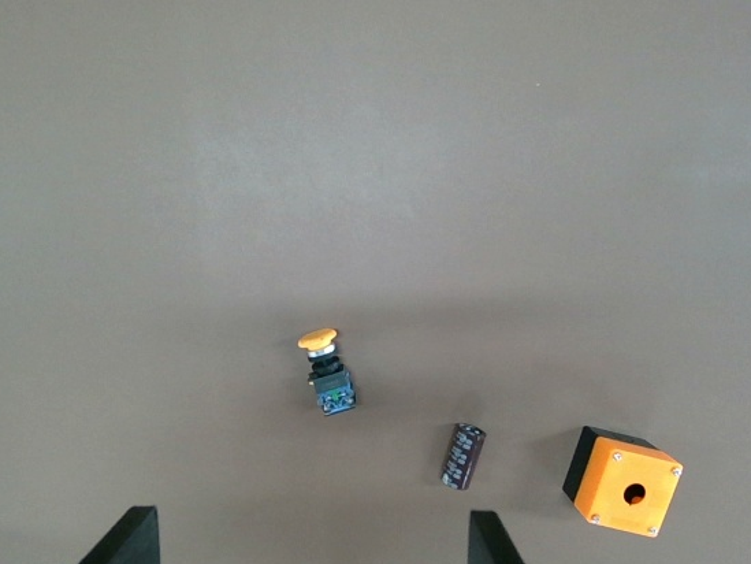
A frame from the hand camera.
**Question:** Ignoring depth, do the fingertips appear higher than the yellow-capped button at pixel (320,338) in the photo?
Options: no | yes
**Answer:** no

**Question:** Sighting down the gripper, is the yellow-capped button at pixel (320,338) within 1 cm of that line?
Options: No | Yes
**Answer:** No

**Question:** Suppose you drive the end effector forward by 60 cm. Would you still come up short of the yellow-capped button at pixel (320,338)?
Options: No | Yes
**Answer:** No

